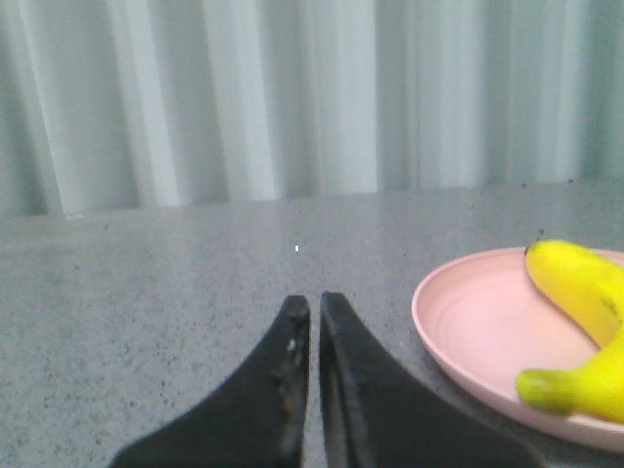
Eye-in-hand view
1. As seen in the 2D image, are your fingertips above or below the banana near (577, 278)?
below
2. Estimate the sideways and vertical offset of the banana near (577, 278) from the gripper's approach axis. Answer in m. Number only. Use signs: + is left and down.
(-0.165, 0.069)
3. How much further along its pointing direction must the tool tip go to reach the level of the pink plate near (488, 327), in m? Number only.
0.176
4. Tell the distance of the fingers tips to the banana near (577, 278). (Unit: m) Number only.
0.244
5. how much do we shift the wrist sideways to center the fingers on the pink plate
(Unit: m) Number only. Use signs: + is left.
-0.120
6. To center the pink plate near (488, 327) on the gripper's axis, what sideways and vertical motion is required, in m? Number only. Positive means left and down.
(-0.120, 0.111)
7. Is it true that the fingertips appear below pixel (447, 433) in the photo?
no
